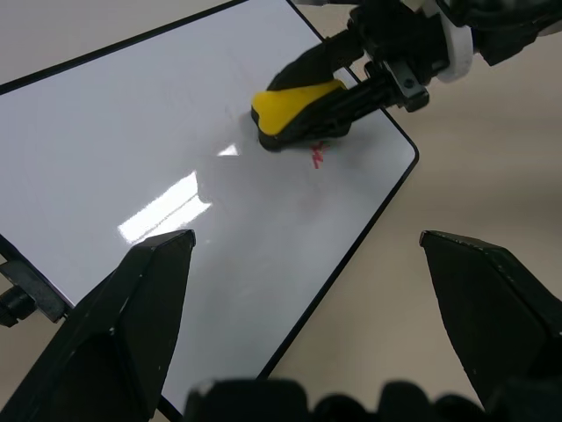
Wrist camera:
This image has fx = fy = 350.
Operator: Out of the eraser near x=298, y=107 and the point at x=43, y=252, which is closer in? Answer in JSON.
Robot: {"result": "point at x=43, y=252"}
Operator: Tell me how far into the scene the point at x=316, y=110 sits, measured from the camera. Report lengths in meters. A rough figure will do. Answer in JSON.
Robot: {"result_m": 0.20}
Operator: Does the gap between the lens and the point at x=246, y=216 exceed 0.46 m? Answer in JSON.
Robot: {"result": false}
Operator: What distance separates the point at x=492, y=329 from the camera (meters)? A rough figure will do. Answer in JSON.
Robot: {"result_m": 0.07}
